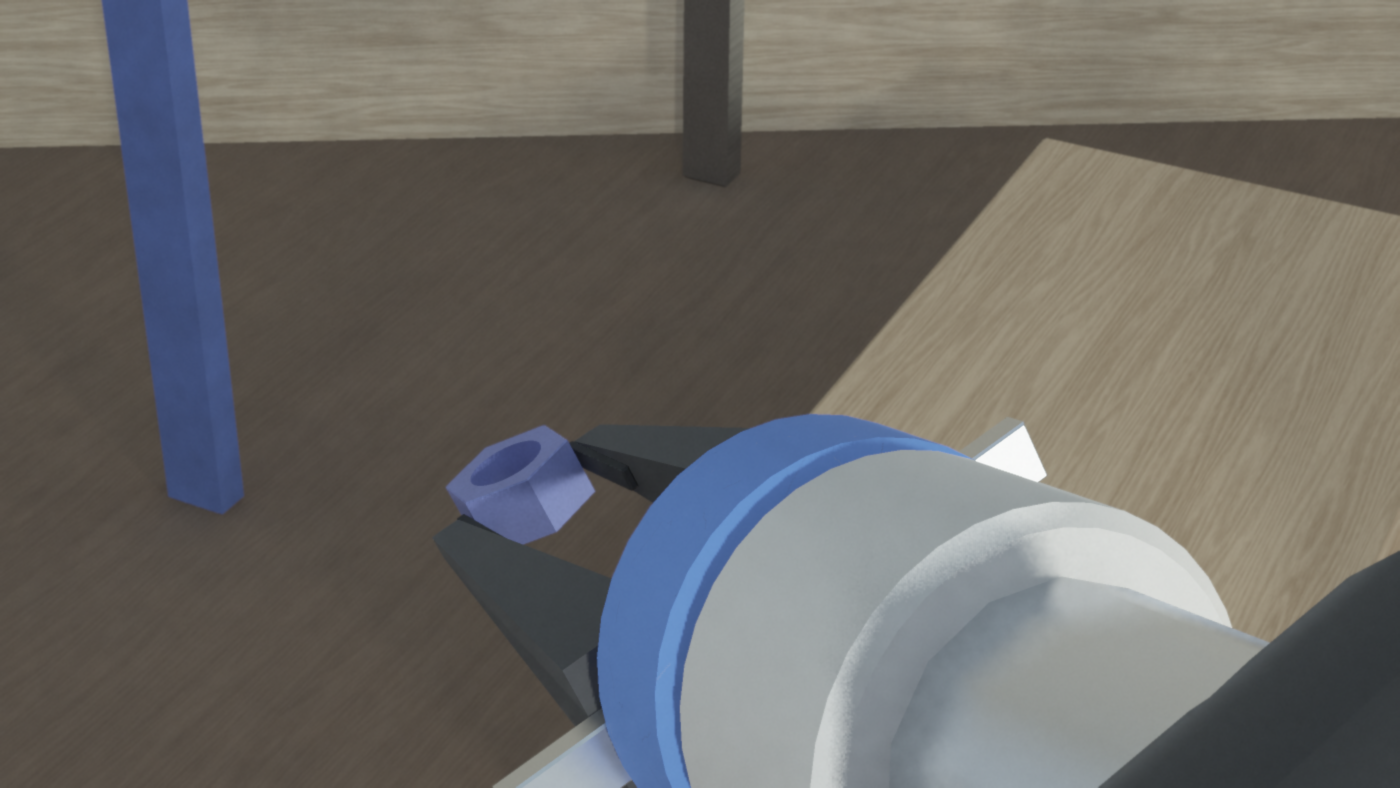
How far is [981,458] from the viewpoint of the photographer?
0.41 m

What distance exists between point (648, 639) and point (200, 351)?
1.66 metres

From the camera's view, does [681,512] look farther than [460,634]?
No

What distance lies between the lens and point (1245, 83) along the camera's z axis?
2.73m

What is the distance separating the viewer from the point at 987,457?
1.361ft

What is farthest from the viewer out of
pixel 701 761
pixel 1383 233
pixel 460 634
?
pixel 460 634

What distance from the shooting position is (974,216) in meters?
2.55

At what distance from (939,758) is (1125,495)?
1.08 meters

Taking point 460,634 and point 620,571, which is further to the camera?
point 460,634

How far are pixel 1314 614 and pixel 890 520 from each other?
0.218 feet

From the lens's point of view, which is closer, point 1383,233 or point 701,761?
point 701,761

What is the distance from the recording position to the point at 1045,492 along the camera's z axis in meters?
0.34

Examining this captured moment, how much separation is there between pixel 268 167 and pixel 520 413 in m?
0.59

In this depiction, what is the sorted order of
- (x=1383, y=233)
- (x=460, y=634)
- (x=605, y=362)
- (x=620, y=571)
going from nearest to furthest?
1. (x=620, y=571)
2. (x=1383, y=233)
3. (x=460, y=634)
4. (x=605, y=362)

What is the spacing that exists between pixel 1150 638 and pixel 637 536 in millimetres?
102

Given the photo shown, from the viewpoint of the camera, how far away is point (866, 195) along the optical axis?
8.487 ft

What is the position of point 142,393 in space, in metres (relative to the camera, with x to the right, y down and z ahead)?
(-0.528, 0.000, 2.233)

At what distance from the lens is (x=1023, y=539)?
1.070 ft

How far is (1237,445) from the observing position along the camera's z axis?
1413mm

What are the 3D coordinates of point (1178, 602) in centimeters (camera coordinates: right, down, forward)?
(6.9, 3.0, 34.0)

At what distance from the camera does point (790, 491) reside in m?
0.36

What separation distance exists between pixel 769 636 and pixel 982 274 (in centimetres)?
126.6

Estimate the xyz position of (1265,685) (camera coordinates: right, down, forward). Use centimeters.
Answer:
(6.4, 3.3, 26.8)
